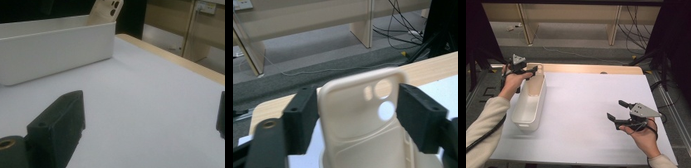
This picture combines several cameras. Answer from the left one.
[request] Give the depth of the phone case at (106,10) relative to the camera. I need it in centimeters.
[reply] I'd estimate 47.9 cm.
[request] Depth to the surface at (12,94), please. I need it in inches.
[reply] Approximately 13.8 in.
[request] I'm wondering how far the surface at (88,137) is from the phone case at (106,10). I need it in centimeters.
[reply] I get 34.7 cm.
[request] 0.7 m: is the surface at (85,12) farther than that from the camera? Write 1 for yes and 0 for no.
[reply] 1
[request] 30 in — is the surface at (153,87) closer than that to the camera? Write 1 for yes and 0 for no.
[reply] 1
